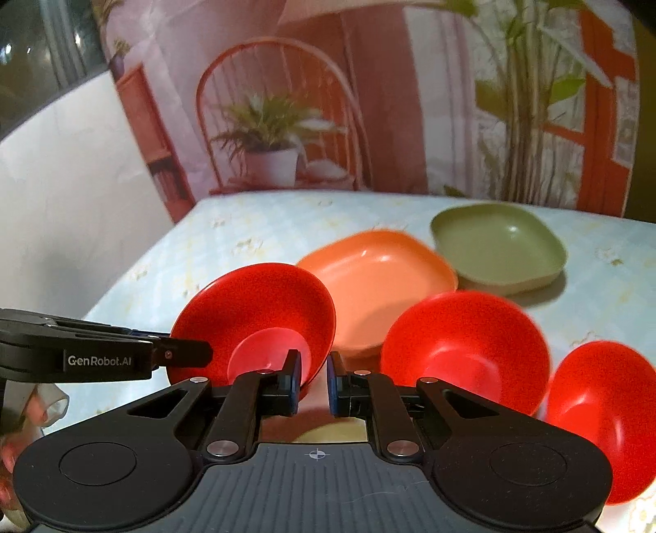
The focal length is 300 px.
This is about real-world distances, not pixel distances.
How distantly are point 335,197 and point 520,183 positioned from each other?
1.106 feet

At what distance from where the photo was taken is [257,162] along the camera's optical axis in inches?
26.35

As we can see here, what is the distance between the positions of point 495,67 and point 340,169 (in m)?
0.370

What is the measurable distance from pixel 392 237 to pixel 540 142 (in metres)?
0.331

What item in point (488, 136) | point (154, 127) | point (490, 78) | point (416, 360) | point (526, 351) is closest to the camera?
point (526, 351)

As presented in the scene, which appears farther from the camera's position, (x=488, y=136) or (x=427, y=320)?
(x=488, y=136)

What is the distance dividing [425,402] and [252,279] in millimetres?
146

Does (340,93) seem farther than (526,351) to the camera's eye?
Yes

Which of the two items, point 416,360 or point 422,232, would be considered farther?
point 422,232

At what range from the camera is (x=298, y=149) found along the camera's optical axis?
0.599 m

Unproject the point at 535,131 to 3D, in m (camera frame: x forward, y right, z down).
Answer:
(0.348, 0.354, -0.248)

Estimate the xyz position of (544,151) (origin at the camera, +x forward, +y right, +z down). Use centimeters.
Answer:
(35.9, 37.6, -22.0)

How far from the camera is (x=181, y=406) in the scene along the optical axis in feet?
0.229

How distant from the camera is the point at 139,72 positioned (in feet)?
1.925

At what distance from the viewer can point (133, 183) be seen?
969 millimetres

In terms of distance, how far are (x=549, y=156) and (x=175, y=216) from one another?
1.068 m

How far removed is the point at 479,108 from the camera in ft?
1.250

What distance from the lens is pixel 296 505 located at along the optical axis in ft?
0.137

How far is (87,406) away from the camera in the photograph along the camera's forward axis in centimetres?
28.1

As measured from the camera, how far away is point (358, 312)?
296 millimetres

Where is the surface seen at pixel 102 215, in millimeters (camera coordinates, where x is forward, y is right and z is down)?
(939, -804, -269)

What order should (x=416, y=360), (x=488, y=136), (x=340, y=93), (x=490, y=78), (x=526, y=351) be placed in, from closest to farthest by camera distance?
(x=526, y=351)
(x=416, y=360)
(x=490, y=78)
(x=488, y=136)
(x=340, y=93)

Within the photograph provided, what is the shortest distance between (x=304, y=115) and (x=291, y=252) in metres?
0.317
